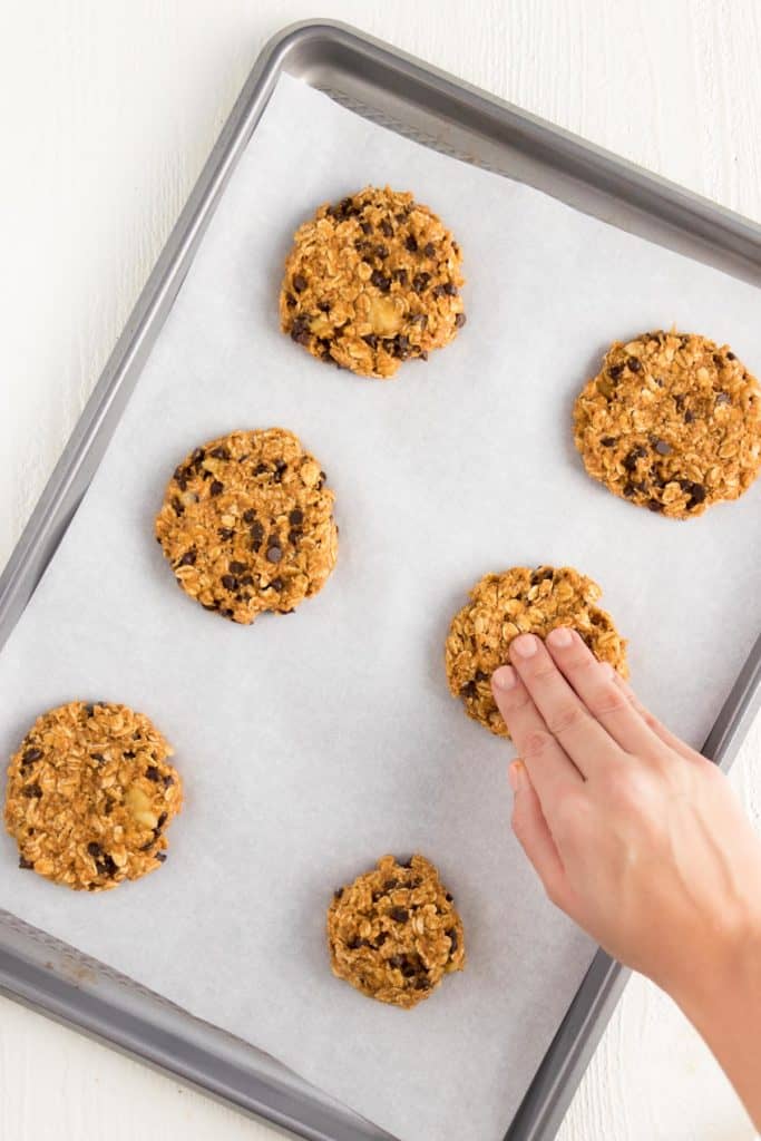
Estimate the camera's range to the unbaked cookie @ x=249, y=524. Measure in inches. A rough figure will do.

about 30 inches

distance from camera to the cookie dough round @ x=373, y=282 (inches)? A rough figure will do.

about 30 inches

How much is the distance from the cookie dough round @ x=373, y=282 to the unbaked cookie @ x=249, y=524 (inches)? A rough figure will do.

about 5 inches

the depth at pixel x=370, y=302 (inches)? A rough figure will do.

about 30 inches

Pixel x=198, y=266 closer than 20 inches to the lens? Return a boolean.

false

how far between pixel x=198, y=266 and pixel x=263, y=635
Measure in inches. A rough figure will do.

about 7 inches

At what distance from the camera does pixel x=263, y=635 appear (inches)? A rough figure will do.

about 31 inches

